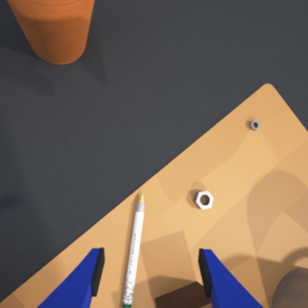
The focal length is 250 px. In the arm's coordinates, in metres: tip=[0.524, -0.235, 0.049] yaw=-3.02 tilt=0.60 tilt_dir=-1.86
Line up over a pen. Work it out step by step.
Pen: pixel (134, 254)
Going straight down, the gripper lands at: (119, 228)
Gap right in the picture ≈ 0.013 m
Gap up in the picture ≈ -0.021 m
Picture right, in the arm's axes = (cos(yaw), sin(yaw)) = (cos(-3.02), sin(-3.02)) = (-0.993, -0.121)
Picture up, in the arm's axes = (-sin(yaw), cos(yaw)) = (0.121, -0.993)
Move = gap right × picture right + gap up × picture up = 0.013 × (-0.993, -0.121) + (-0.021) × (0.121, -0.993) = (-0.015, 0.019) m
Target = tip + move = (0.524, -0.235) + (-0.015, 0.019) = (0.509, -0.216) m
Length of the move = √((-0.015)² + 0.019²) = 0.024 m
Lined up before the move (within 0.02 m)? 0.024 ≥ 0.02, so no
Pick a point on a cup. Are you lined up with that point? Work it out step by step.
Cup: pixel (53, 22)
Going straight down, the gripper lands at: (119, 228)
Gap right in the picture ≈ -0.058 m
Gap up in the picture ≈ 0.143 m
Picture right, in the arm's axes = (cos(yaw), sin(yaw)) = (cos(-3.02), sin(-3.02)) = (-0.993, -0.121)
Picture up, in the arm's axes = (-sin(yaw), cos(yaw)) = (0.121, -0.993)
Move = gap right × picture right + gap up × picture up = -0.058 × (-0.993, -0.121) + 0.143 × (0.121, -0.993) = (0.075, -0.135) m
Target = tip + move = (0.524, -0.235) + (0.075, -0.135) = (0.599, -0.370) m
Length of the move = √(0.075² + (-0.135)²) = 0.154 m
Lined up (within 0.02 m)? 0.154 ≥ 0.02, so no
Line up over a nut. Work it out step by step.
Nut: pixel (208, 200)
Going straight down, the gripper lands at: (119, 228)
Gap right in the picture ≈ 0.085 m
Gap up in the picture ≈ 0.026 m
Picture right, in the arm's axes = (cos(yaw), sin(yaw)) = (cos(-3.02), sin(-3.02)) = (-0.993, -0.121)
Picture up, in the arm's axes = (-sin(yaw), cos(yaw)) = (0.121, -0.993)
Move = gap right × picture right + gap up × picture up = 0.085 × (-0.993, -0.121) + 0.026 × (0.121, -0.993) = (-0.081, -0.036) m
Target = tip + move = (0.524, -0.235) + (-0.081, -0.036) = (0.443, -0.271) m
Length of the move = √((-0.081)² + (-0.036)²) = 0.089 m
Lined up before the move (within 0.02 m)? 0.089 ≥ 0.02, so no
